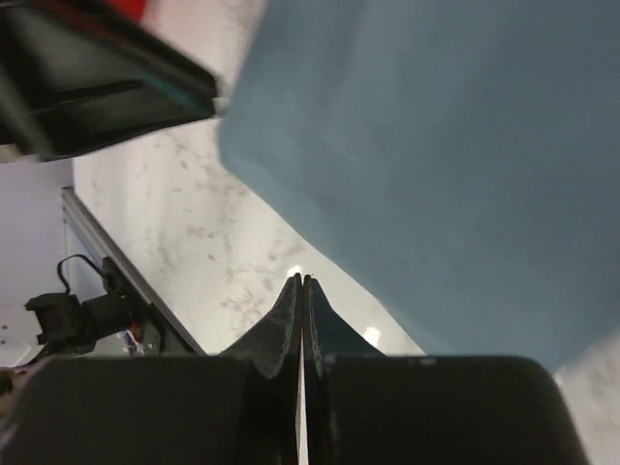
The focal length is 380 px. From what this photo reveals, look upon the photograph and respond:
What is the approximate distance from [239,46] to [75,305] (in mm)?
436

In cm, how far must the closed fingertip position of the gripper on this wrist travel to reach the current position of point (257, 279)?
22.3

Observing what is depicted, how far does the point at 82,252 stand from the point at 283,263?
57.0 cm

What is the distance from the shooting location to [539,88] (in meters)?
0.170

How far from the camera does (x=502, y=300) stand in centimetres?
20.6

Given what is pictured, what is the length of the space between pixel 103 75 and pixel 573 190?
0.217 metres

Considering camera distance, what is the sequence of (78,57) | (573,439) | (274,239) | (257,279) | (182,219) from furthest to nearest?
(182,219) > (257,279) > (274,239) > (78,57) > (573,439)

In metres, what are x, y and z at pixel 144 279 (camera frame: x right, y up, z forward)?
(-0.242, -0.068, 0.560)

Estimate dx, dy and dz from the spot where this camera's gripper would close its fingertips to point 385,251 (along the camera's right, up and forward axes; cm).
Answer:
(5.2, 0.9, 9.8)

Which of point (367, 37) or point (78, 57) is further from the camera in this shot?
point (367, 37)

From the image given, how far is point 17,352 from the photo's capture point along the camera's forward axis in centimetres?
45.7

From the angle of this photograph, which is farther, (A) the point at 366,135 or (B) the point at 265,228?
(B) the point at 265,228

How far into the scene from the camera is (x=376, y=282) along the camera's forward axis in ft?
0.845

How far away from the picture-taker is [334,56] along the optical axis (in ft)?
0.755

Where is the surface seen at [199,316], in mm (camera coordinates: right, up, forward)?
(-134, -102, 465)

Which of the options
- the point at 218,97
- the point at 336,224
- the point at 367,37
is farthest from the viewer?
the point at 336,224

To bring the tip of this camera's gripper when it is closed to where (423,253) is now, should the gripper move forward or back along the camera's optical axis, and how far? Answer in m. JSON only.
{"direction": "forward", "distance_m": 0.081}

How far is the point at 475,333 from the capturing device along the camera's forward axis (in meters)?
0.219

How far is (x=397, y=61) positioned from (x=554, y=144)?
0.297 ft

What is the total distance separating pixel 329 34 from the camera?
230mm

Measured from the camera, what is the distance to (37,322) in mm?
484

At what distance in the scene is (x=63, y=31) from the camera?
0.501 ft

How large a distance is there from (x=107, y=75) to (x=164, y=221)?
323 mm

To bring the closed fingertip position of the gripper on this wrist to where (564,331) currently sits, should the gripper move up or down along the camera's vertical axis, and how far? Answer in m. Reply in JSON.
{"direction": "down", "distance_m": 0.029}

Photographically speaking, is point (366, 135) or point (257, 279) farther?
point (257, 279)

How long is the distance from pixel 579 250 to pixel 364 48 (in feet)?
0.505

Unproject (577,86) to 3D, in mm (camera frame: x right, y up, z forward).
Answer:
(116, 63, 162)
